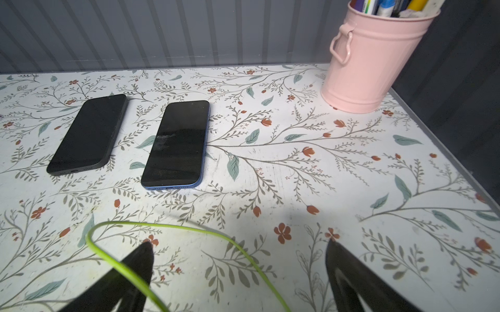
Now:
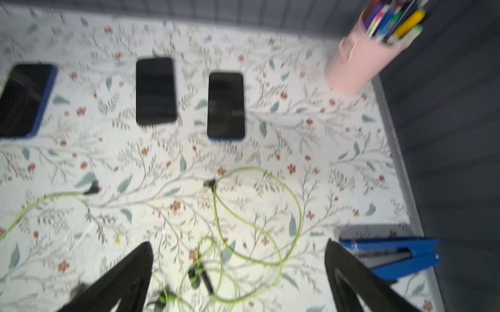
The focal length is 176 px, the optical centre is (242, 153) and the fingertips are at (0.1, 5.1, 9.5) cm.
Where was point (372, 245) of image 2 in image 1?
out of view
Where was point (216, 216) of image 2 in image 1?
out of view
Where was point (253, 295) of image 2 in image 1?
out of view
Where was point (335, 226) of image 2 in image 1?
out of view
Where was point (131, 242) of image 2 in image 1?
out of view
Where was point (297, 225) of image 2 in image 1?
out of view
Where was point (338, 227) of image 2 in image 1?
out of view
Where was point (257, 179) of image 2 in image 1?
[215, 257]
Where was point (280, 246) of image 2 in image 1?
out of view
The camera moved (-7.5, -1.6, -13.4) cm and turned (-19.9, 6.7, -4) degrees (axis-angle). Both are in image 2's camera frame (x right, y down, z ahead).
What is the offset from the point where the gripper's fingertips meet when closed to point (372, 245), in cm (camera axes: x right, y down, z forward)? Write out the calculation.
In image 1: out of view, so can't triangulate
Depth ≈ 26.3 cm
Right of the camera ≈ 19.5 cm
Down from the camera ≈ 12.9 cm
From the fingertips = (right, down, depth) - fingertips = (19.5, 12.9, 26.3) - (0.1, 5.1, 9.5) = (19.4, 7.8, 16.8) cm
If I closed now, would that point be between the fingertips? no
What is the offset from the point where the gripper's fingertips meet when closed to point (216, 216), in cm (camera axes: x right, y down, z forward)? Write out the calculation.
In image 1: out of view, so can't triangulate
Depth ≈ 28.1 cm
Right of the camera ≈ -4.1 cm
Down from the camera ≈ 9.5 cm
From the fingertips = (right, down, depth) - fingertips = (-4.1, 9.5, 28.1) - (0.1, 5.1, 9.5) = (-4.2, 4.4, 18.6) cm
If I closed now, would that point be between the fingertips? no
